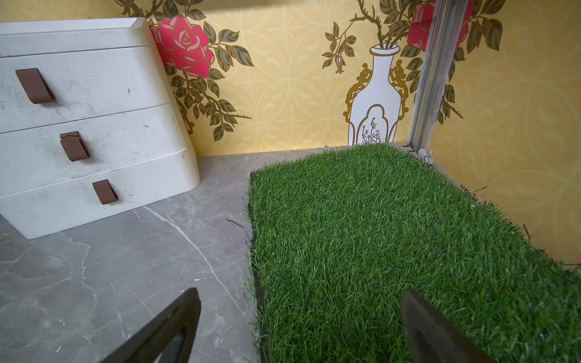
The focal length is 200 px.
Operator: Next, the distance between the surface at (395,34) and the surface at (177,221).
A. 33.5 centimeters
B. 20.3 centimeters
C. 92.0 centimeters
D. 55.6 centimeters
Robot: D
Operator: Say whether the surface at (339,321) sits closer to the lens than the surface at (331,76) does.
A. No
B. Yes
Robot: B
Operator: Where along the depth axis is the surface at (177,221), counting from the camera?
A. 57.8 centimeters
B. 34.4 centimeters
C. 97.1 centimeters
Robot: B
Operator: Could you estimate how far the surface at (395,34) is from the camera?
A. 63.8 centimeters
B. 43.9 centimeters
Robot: B
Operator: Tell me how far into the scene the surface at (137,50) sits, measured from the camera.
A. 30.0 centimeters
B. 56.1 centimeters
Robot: A
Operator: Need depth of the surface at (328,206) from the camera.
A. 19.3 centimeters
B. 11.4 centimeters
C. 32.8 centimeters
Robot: C
